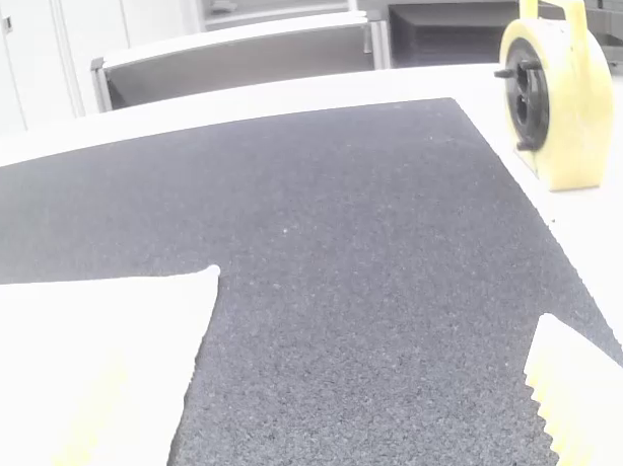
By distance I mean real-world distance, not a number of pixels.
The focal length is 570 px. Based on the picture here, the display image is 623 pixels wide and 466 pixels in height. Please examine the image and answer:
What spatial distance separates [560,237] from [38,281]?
0.53m

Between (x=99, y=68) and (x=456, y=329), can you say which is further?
(x=99, y=68)

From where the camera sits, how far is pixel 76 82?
358.0 cm

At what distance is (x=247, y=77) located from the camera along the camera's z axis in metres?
1.46

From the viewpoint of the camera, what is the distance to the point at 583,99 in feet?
1.71

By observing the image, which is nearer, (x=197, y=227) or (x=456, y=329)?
(x=456, y=329)

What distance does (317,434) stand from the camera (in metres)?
0.32

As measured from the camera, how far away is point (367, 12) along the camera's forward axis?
1.42 metres

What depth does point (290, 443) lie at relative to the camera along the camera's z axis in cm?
31.9

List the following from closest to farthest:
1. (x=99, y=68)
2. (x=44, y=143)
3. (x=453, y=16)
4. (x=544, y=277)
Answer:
(x=544, y=277) → (x=44, y=143) → (x=99, y=68) → (x=453, y=16)

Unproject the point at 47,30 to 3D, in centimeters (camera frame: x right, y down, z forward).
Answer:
(-191.0, -147.2, 334.7)

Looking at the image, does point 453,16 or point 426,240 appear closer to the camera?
point 426,240

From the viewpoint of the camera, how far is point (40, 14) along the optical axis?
3272 mm

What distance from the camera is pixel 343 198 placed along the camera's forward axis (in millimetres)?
590

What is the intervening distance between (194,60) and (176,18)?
7.408ft

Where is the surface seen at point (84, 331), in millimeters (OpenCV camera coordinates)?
(-194, 83, 436)

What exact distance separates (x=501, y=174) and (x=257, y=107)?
1.577ft

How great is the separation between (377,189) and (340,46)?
0.93 meters

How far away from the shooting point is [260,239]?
53.6 centimetres

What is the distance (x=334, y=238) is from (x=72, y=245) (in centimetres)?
29.4

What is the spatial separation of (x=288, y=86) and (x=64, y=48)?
313.0 cm

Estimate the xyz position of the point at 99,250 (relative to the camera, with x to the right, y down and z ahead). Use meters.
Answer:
(-0.224, 0.018, 0.557)

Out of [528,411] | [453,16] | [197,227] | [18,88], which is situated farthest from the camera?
[18,88]
